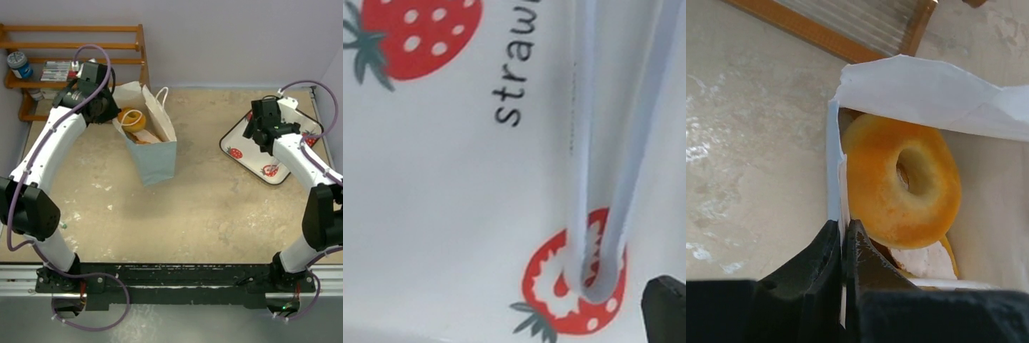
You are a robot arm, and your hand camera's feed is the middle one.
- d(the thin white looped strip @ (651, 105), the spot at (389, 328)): 15.4cm
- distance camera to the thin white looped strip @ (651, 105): 27.9cm
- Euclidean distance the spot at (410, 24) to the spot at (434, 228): 9.2cm
